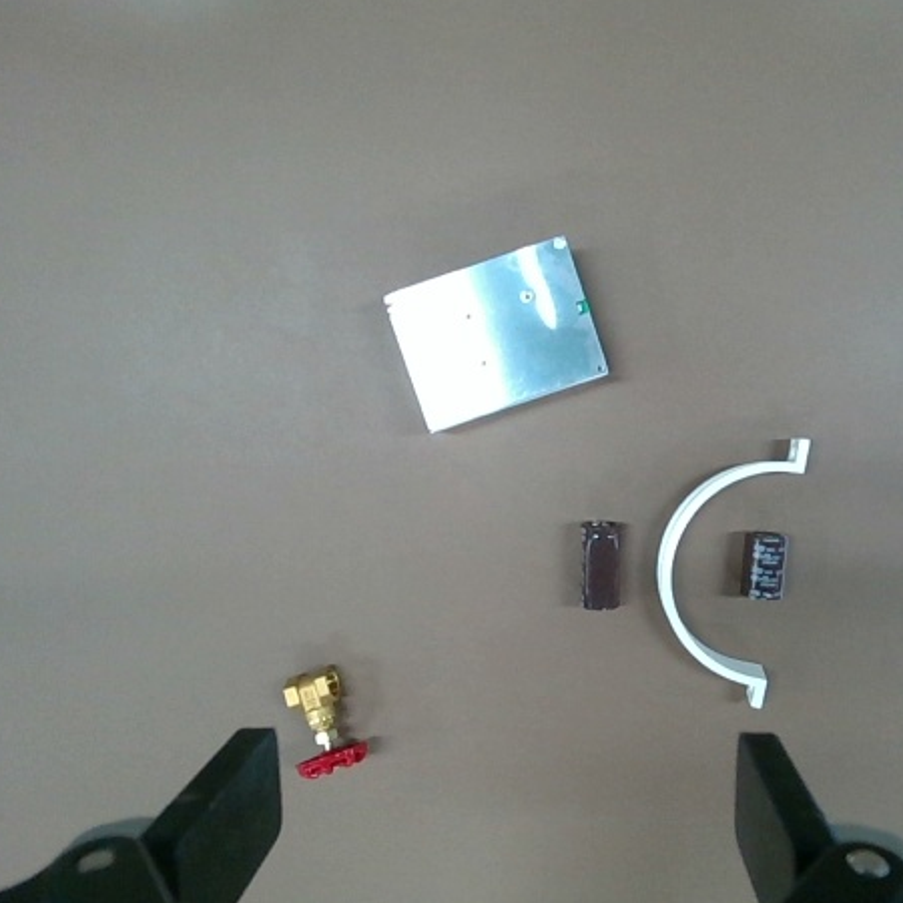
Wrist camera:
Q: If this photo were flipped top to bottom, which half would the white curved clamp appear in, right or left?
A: right
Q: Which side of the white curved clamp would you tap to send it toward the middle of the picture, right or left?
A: right
